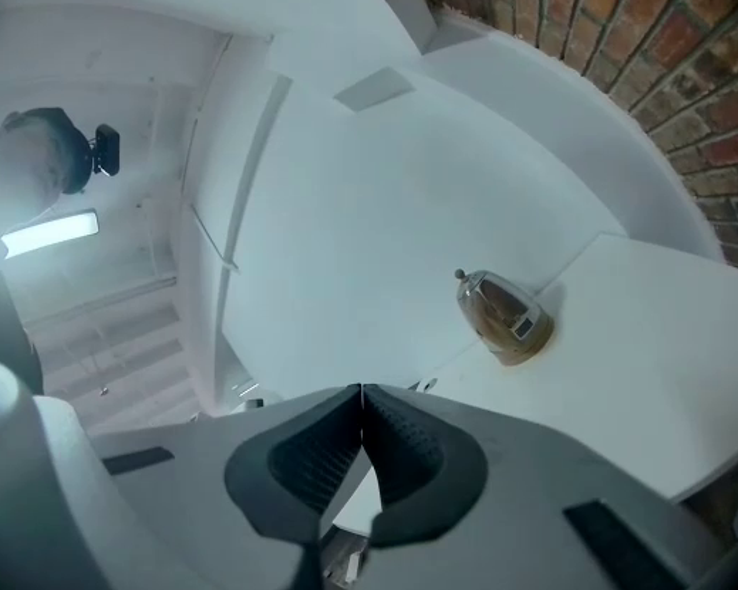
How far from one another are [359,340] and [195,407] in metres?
6.117

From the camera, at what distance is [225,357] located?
240.1 cm

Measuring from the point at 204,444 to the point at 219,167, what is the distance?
1649mm

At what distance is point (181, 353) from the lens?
3.595 meters

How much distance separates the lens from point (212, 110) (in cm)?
96.9

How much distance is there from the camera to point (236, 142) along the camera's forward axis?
0.937 metres

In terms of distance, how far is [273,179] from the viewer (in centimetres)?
94.6

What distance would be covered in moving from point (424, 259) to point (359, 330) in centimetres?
43.5

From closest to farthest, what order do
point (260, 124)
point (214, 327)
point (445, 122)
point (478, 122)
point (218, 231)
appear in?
point (478, 122)
point (445, 122)
point (260, 124)
point (218, 231)
point (214, 327)

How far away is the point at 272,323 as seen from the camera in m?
1.329

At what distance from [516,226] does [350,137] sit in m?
0.649

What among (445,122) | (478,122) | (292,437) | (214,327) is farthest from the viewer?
(214,327)

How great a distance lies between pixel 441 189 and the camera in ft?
1.967

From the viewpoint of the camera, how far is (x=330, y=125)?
702 mm

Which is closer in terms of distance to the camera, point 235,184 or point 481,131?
point 481,131

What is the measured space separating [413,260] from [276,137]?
915 millimetres

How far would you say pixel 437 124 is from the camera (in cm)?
52.6

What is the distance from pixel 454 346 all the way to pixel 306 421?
757mm

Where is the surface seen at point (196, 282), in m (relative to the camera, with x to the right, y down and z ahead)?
(-1.827, -0.109, 1.899)

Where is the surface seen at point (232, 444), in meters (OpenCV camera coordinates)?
(-0.041, 0.047, 0.052)

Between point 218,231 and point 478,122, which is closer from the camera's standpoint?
point 478,122

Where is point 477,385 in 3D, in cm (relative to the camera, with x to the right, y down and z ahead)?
(26.4, 22.5, 48.4)

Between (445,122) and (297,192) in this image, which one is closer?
(445,122)
